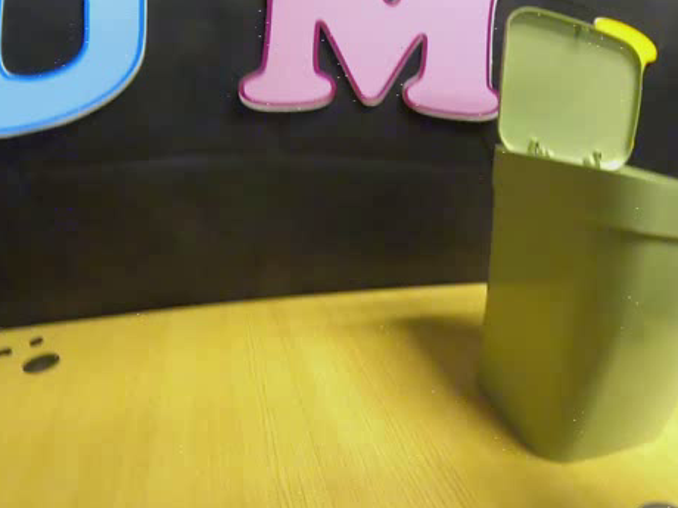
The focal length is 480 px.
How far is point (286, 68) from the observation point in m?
0.533

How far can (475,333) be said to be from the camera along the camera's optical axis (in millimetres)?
601

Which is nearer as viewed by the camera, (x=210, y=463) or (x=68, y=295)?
(x=210, y=463)

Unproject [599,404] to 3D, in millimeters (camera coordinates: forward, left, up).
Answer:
(331, -221, -125)

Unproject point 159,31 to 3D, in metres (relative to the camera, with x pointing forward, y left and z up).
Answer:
(0.470, 0.191, 0.312)

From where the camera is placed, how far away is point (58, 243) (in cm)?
54.0

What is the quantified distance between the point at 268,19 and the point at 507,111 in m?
0.292

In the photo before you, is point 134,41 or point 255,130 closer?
point 134,41

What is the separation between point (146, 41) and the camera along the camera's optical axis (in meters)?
0.468

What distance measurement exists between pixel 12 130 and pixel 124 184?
0.546 feet

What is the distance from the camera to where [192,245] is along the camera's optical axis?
60.2cm

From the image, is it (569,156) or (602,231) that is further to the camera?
(569,156)

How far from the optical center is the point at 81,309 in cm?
59.2

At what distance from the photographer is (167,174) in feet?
1.804

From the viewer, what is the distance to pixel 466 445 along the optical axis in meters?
0.377

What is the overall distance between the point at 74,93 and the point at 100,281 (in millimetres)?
293

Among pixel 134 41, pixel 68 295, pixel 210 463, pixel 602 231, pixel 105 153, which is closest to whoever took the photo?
pixel 602 231

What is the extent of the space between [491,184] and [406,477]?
49.8 cm

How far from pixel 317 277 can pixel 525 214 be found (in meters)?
0.351

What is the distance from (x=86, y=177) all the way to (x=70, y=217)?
0.064 m

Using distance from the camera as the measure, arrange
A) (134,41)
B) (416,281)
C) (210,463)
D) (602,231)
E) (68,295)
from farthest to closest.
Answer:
(416,281)
(68,295)
(134,41)
(210,463)
(602,231)

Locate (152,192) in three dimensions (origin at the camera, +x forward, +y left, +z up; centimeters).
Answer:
(55.3, 22.5, 9.7)

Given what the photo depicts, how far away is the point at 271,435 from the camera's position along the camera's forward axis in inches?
15.20
